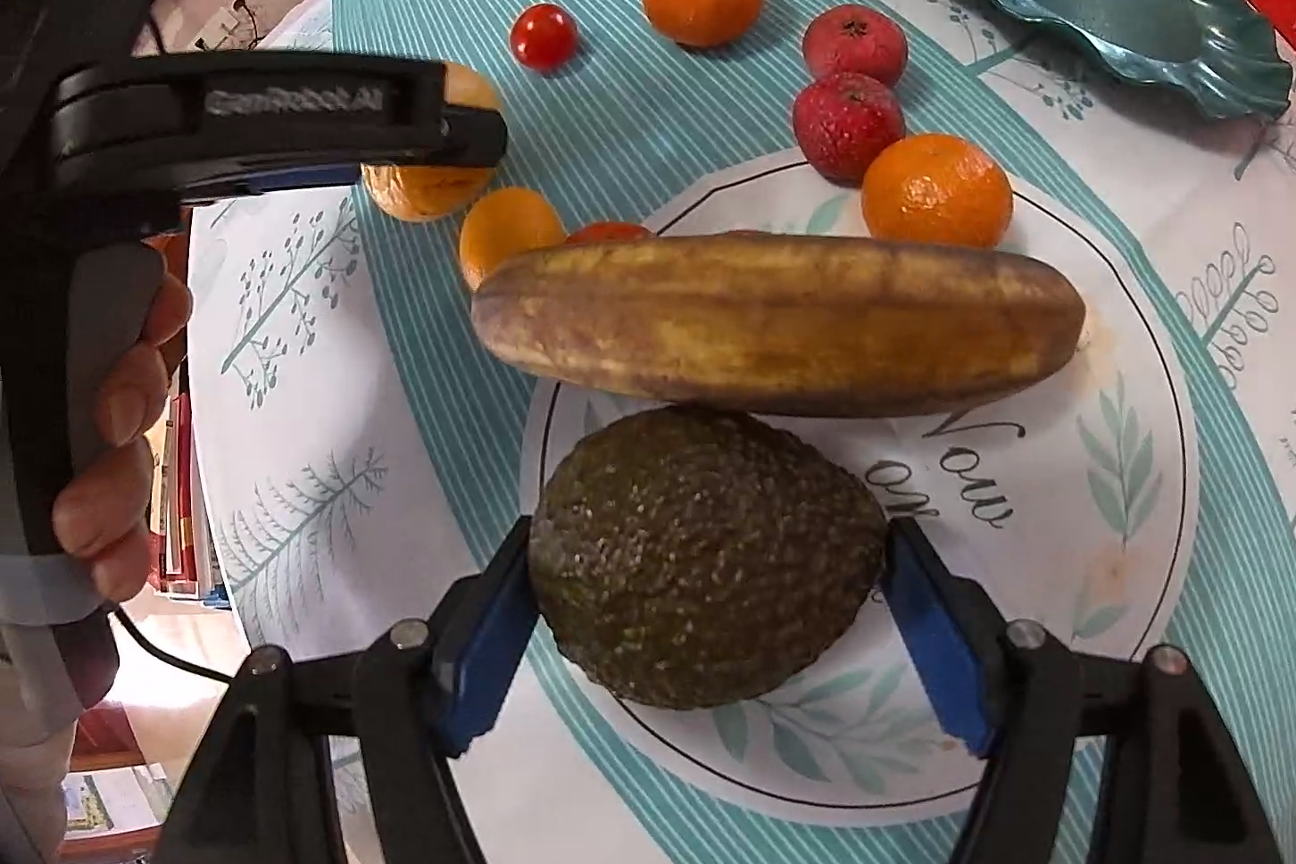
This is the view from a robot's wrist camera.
* **the banana aperture needed:** 1.2 inches
* **the avocado camera distance:** 3.3 inches
